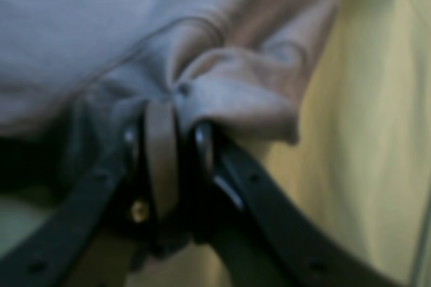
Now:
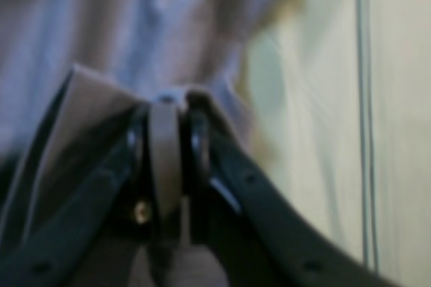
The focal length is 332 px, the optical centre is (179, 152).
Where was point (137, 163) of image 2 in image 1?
on the gripper
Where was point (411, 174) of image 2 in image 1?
out of view
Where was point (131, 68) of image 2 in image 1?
out of view
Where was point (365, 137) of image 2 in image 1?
out of view
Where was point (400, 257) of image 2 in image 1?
out of view
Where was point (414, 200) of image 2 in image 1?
out of view
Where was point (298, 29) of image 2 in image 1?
out of view
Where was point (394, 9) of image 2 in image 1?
out of view
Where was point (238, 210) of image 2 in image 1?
on the gripper
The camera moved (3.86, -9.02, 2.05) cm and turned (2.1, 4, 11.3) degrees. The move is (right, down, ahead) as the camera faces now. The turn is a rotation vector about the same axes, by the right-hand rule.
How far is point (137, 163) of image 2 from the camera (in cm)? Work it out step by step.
Match in image 1: it moves with the camera, so can't triangulate
Estimated depth ≈ 9.2 cm
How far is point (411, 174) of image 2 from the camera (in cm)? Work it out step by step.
Match in image 1: out of view, so can't triangulate
Estimated depth ≈ 21.3 cm
